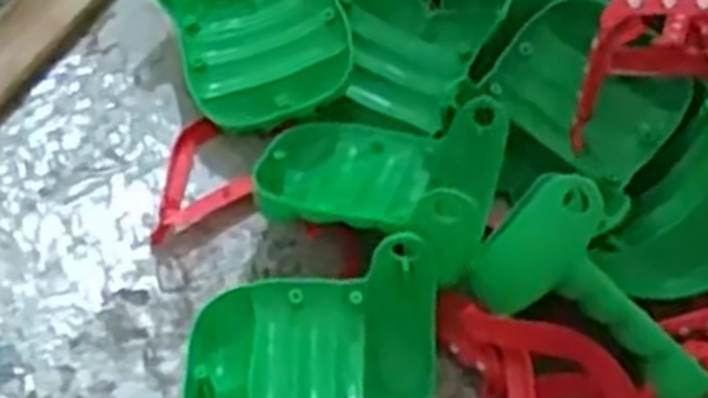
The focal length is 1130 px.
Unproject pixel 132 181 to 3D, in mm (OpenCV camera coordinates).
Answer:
(-100, -8, 502)

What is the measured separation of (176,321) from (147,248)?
0.04 metres

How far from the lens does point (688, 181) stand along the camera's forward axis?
19.49 inches

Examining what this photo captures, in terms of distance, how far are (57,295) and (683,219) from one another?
0.26 meters

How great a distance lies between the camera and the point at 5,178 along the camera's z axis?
0.49 m

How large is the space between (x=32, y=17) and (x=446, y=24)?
0.675 feet

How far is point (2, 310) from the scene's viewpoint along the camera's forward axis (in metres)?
0.46

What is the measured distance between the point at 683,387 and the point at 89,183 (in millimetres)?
258

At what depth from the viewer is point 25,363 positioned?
44.6 cm

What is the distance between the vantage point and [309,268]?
503 millimetres

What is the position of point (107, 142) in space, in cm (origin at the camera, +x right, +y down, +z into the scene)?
(-11.4, -2.6, 51.6)

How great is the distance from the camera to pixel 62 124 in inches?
20.33

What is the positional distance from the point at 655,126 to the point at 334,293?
0.17m

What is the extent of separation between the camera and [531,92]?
1.730 ft

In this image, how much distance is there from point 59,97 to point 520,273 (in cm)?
23.1

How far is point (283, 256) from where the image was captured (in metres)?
0.50

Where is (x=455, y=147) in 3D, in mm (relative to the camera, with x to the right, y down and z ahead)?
(44, -23, 509)

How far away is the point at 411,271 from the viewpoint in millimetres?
449
